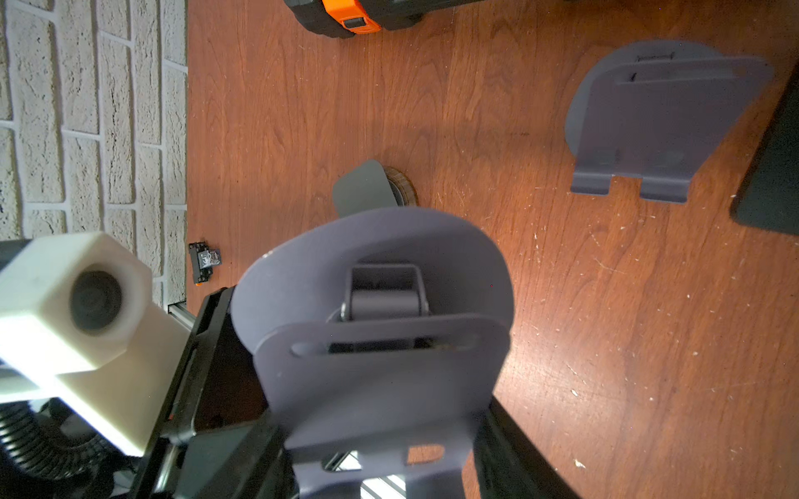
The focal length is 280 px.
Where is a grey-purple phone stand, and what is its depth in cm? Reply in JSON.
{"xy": [658, 102], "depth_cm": 13.5}
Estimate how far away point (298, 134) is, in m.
0.37
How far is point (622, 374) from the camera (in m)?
0.21
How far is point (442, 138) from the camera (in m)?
0.27
